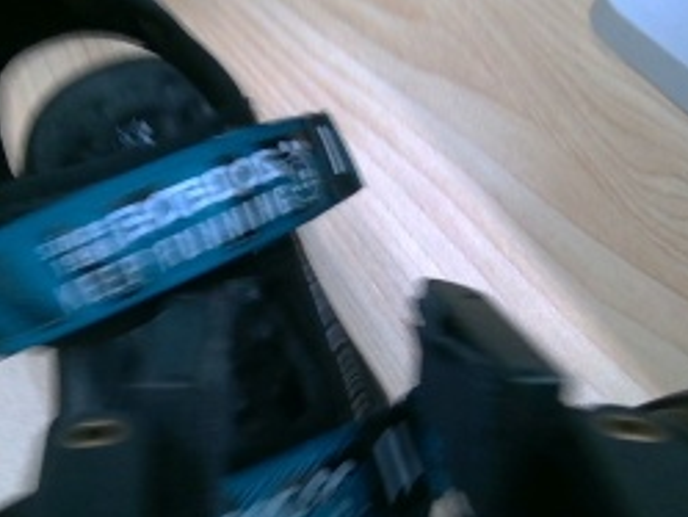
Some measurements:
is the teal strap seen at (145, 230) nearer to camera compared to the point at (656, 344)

yes

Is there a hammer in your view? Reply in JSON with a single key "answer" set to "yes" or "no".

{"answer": "no"}

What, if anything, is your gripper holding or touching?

Nothing clearly held; contact is unclear

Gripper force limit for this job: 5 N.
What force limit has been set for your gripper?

5 N

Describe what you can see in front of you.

A black item with teal bands carrying pale, blurred lettering lies on a light wood-grain surface. Dark gripper parts show along the bottom, and the edge of a pale grey or white object is in the top right corner. The picture is blurry.

